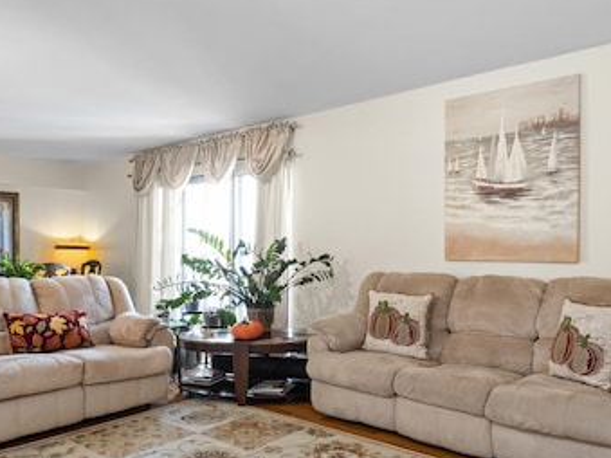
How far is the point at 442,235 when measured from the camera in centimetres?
415

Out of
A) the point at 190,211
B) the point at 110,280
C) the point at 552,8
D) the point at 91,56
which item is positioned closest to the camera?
the point at 552,8

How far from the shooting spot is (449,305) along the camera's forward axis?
379 cm

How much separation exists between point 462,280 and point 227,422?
190 cm

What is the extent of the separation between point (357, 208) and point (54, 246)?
16.0ft

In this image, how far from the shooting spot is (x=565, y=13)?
298 cm

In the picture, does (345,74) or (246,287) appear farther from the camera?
(246,287)

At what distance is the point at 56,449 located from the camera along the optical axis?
10.2ft

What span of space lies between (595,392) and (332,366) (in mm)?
1562

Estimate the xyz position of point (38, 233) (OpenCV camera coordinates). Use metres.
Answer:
(-3.72, 0.07, 7.50)

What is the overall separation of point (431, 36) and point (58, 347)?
3249 millimetres

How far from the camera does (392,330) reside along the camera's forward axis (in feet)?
12.2

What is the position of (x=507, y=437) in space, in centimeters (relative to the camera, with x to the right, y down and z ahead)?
(107, 110, 286)

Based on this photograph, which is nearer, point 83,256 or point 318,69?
point 318,69

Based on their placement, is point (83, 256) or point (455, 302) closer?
point (455, 302)

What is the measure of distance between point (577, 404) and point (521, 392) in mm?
268

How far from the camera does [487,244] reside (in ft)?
12.8

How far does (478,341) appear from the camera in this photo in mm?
3535

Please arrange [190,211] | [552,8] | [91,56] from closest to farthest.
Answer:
[552,8] < [91,56] < [190,211]

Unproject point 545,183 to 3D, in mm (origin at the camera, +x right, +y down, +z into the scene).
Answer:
(1599, -303, 3660)

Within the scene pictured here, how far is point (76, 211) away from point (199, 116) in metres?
3.78

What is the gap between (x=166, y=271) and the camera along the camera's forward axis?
21.3 ft

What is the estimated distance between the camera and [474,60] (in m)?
3.69
